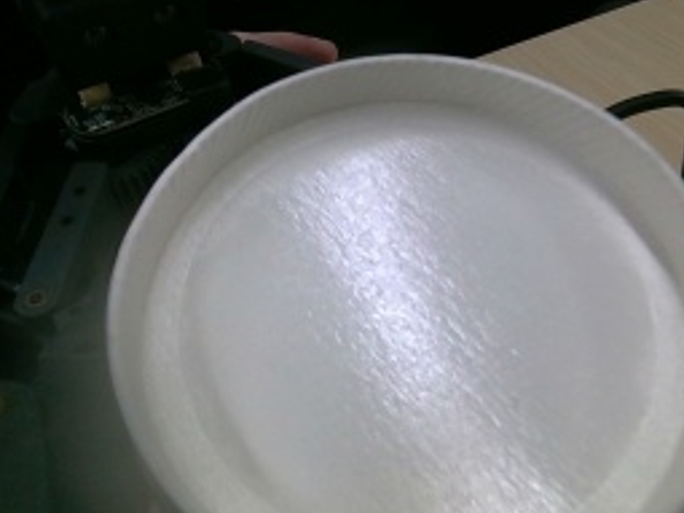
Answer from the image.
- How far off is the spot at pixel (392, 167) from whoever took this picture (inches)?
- 3.4 in
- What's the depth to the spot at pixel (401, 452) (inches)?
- 2.6 in
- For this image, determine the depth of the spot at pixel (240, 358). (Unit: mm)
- 72 mm
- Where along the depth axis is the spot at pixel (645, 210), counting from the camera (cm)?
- 8.0 cm
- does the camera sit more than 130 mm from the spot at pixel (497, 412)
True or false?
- false
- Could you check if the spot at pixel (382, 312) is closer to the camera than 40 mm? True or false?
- false
